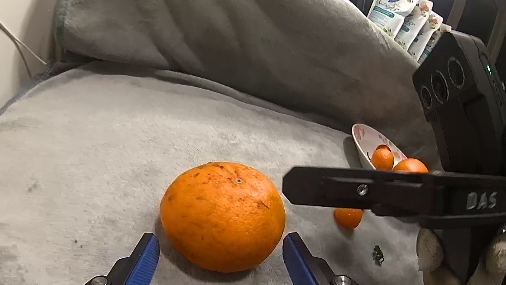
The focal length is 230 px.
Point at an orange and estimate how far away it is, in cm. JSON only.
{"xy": [221, 216], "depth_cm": 10.7}
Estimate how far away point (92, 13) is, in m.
0.18
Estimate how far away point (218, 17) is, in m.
0.22
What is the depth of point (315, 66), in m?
0.26
